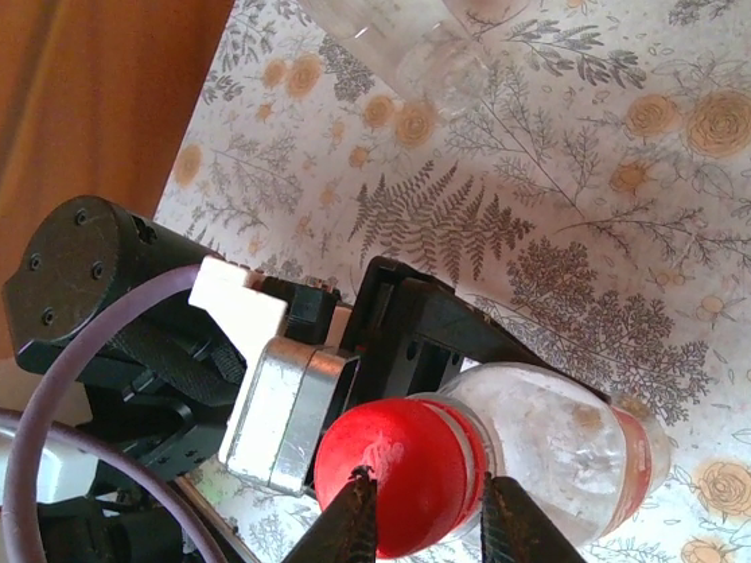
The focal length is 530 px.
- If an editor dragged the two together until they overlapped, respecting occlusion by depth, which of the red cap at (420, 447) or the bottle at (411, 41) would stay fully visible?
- the red cap
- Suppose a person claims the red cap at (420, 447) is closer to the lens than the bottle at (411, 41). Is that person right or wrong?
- right
